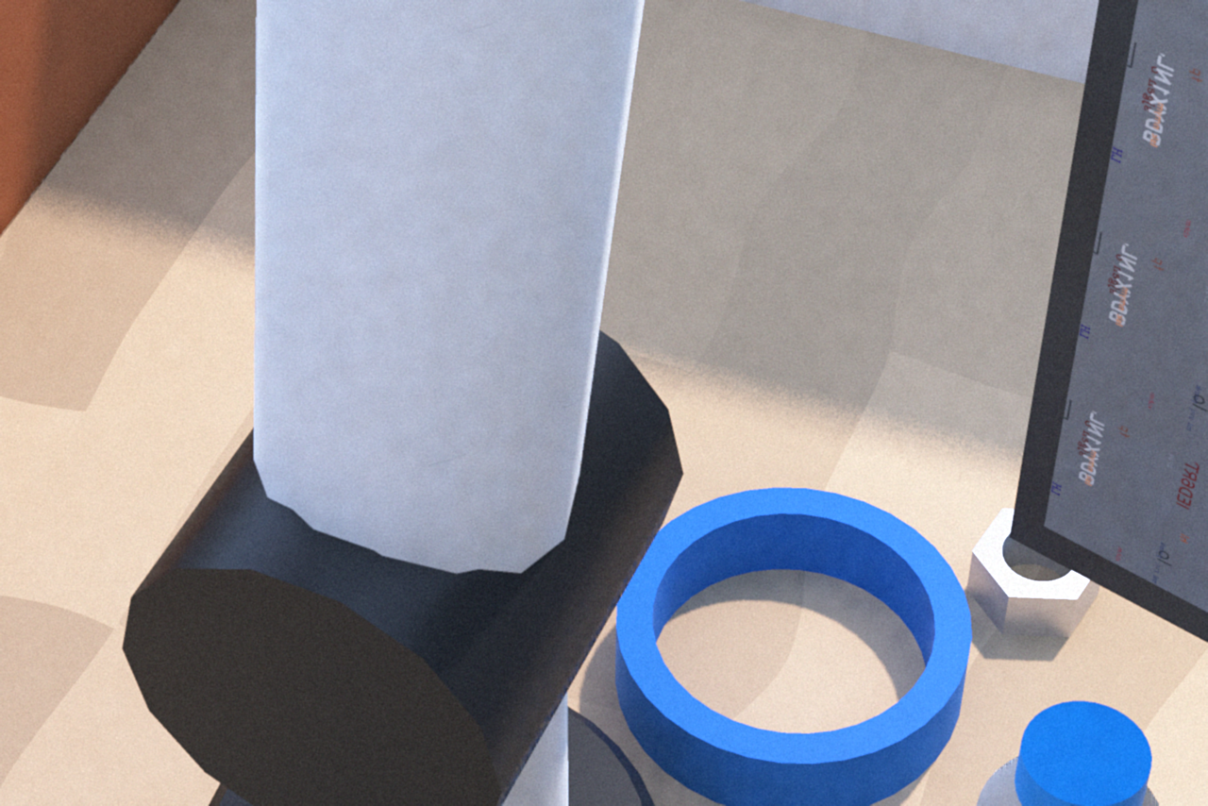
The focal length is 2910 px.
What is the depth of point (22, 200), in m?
0.93
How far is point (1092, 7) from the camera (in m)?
0.95
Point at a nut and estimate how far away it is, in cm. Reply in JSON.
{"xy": [1021, 595], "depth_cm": 79.7}
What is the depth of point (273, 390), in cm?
56.9
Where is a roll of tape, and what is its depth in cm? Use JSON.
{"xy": [808, 545], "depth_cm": 81.7}
